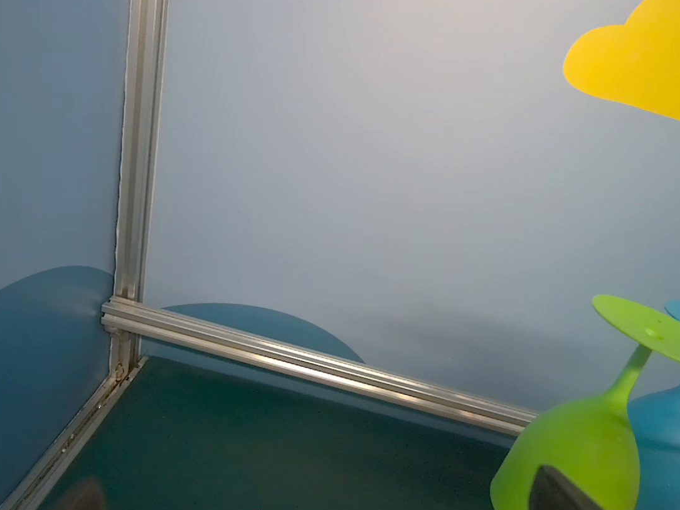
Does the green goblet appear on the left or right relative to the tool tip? right
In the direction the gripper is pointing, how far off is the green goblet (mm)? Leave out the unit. 133
